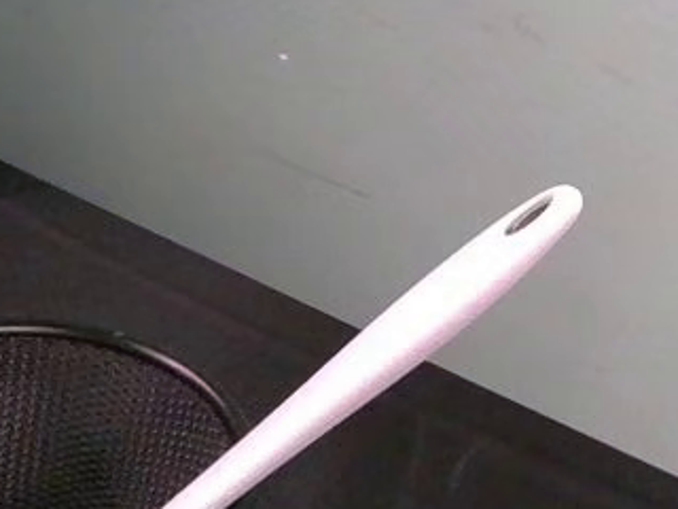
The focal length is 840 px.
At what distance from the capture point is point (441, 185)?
28.87 inches

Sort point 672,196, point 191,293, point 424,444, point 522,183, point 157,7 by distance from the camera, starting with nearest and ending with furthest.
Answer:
1. point 424,444
2. point 191,293
3. point 672,196
4. point 522,183
5. point 157,7

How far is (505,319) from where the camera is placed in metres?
0.753

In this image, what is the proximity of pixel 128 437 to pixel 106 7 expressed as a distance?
0.667 m

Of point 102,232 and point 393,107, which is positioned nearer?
point 102,232

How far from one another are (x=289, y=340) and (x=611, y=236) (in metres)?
0.377

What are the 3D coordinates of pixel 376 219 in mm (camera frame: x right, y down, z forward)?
(35, -32, 767)

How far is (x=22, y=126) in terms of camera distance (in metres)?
0.885

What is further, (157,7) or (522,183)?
(157,7)

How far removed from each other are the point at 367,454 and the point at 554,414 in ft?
1.481

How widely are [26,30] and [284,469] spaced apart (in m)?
0.651

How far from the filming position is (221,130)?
0.798 metres

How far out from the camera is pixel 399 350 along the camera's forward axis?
15.2cm

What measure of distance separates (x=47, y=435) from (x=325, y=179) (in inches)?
22.63

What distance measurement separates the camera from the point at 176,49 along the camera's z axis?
78.9cm

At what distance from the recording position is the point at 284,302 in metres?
0.444

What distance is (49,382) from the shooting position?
0.210 m

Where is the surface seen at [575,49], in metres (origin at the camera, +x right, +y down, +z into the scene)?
(0.188, -0.162, 0.653)

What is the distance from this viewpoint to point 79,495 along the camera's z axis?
0.221m

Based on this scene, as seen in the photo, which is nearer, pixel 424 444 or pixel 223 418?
pixel 223 418

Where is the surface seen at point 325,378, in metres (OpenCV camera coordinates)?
(-0.002, 0.023, 0.157)

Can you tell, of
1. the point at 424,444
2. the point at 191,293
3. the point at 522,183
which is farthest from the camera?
the point at 522,183

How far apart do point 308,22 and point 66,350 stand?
57.0 cm
